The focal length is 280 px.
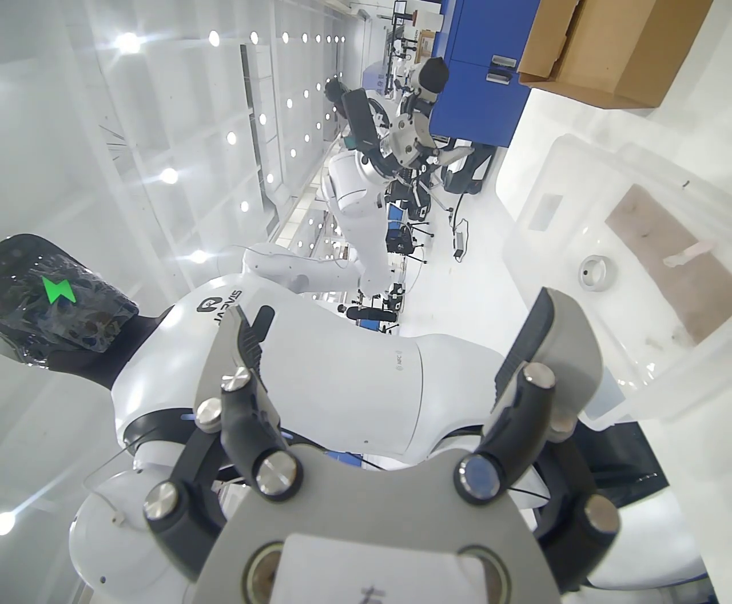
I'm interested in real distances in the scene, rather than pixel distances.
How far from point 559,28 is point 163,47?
14.532ft

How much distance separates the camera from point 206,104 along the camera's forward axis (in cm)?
362.6

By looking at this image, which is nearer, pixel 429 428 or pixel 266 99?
pixel 429 428

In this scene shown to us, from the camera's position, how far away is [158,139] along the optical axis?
121.93 inches

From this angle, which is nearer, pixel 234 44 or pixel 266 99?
pixel 234 44

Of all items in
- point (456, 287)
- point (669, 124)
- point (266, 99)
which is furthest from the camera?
point (266, 99)

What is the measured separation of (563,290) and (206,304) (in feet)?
1.81

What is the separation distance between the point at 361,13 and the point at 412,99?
760.0cm

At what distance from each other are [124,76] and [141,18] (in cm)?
69.5

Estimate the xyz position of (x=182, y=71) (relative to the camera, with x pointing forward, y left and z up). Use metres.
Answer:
(3.179, 2.496, 2.769)

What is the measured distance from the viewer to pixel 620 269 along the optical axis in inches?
13.44

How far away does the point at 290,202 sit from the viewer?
5952mm

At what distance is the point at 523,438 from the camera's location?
66 mm

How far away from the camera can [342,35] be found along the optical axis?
5781mm

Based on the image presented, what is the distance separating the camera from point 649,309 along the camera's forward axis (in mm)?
300

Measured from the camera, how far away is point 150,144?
303.2cm

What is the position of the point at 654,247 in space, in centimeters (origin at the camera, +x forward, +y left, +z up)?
(30.2, -31.5, 4.8)

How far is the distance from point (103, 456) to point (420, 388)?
13.527 feet

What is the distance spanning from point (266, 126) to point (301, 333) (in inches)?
226.24

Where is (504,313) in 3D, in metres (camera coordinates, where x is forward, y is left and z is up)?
(1.812, -0.839, -0.158)

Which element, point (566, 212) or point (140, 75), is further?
point (140, 75)

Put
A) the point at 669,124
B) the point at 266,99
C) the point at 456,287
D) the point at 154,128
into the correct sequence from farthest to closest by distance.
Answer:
the point at 266,99
the point at 154,128
the point at 456,287
the point at 669,124

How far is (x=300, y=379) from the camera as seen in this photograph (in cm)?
40.0
